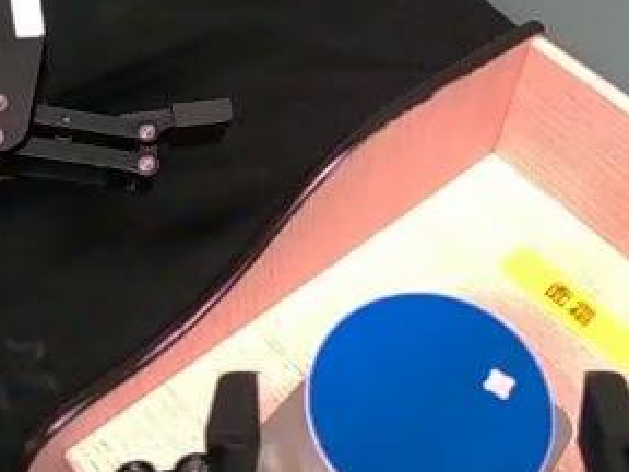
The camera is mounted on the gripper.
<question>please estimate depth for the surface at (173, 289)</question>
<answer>Around 0.362 m.</answer>
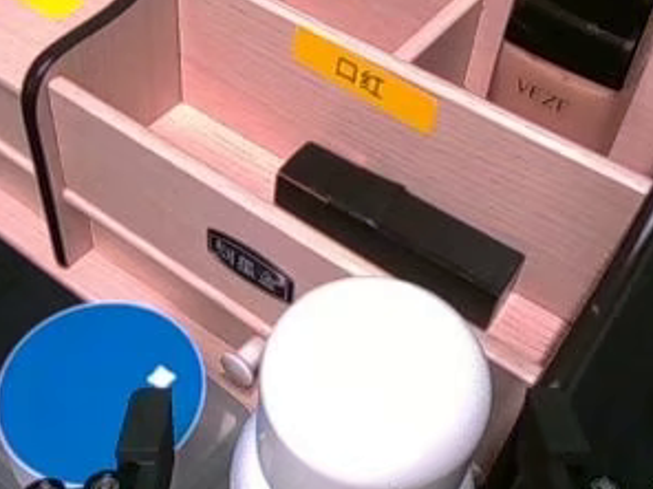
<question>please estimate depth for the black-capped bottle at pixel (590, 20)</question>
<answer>Around 0.229 m.</answer>
